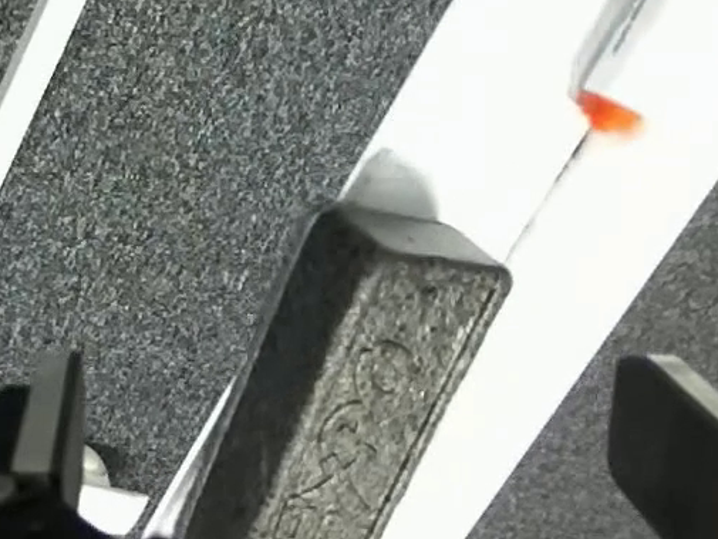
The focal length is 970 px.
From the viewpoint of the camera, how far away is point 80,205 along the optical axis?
105.8 cm

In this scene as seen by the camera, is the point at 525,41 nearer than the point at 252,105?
Yes

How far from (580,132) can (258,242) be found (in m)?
0.916

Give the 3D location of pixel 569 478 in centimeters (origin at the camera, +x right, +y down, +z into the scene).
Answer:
(32.1, 33.1, 164.8)

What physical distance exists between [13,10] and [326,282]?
814mm

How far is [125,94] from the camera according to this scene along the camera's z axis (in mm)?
1027

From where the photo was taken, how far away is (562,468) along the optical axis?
1630mm

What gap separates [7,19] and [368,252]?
32.32 inches

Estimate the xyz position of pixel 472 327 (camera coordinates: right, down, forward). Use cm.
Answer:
(2.8, 1.5, 26.7)

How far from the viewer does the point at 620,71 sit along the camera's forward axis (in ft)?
0.890

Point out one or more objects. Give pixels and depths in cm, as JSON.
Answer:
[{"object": "dark grey whiteboard eraser", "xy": [373, 410], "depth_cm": 26.0}, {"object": "white tray", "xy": [577, 282], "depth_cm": 29.9}]

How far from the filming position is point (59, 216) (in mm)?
1050

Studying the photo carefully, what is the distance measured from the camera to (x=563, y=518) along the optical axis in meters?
1.689

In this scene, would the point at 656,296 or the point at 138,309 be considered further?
the point at 656,296

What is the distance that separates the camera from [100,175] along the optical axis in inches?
41.48

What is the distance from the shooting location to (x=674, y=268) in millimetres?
1536

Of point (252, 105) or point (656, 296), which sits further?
point (656, 296)

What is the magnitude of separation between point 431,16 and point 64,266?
20.12 inches
